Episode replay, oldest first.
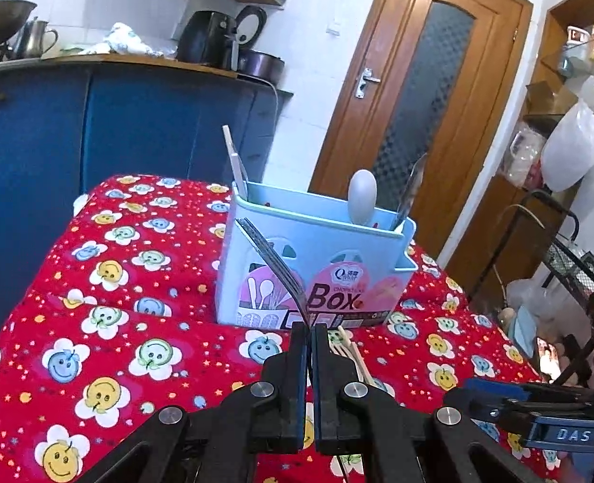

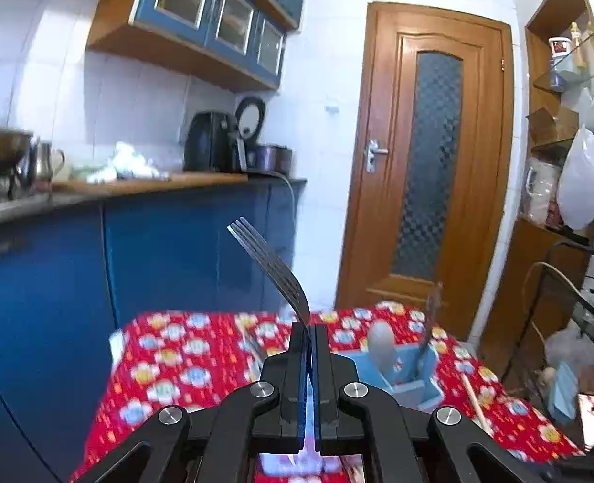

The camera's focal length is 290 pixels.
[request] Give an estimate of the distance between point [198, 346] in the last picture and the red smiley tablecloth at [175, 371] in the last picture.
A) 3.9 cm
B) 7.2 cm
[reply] B
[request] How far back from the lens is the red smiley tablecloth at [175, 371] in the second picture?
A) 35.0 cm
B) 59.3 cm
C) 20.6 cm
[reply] A
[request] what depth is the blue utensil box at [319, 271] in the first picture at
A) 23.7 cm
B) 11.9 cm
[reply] A
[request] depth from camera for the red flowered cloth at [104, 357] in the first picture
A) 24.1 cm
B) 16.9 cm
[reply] B
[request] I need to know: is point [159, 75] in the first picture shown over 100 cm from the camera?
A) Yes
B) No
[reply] B
